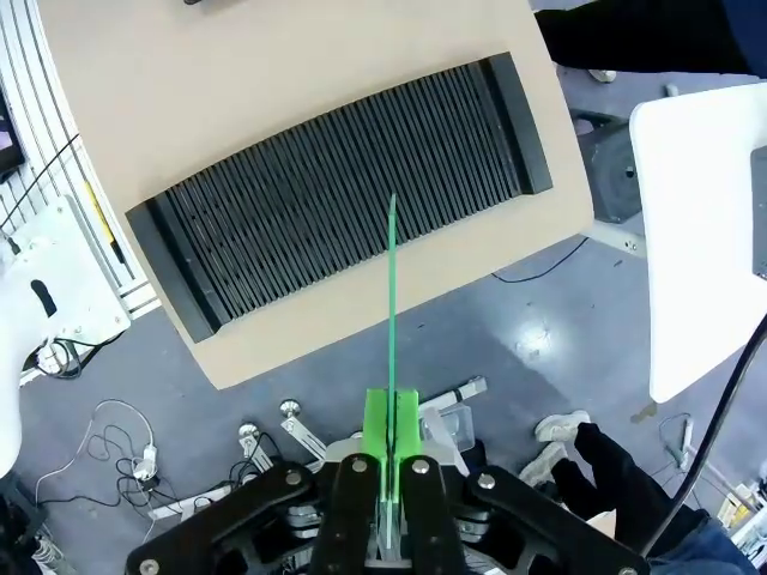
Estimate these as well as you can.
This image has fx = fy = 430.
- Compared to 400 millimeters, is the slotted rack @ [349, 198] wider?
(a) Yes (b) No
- b
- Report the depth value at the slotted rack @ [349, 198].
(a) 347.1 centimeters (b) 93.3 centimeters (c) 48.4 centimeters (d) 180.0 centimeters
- c
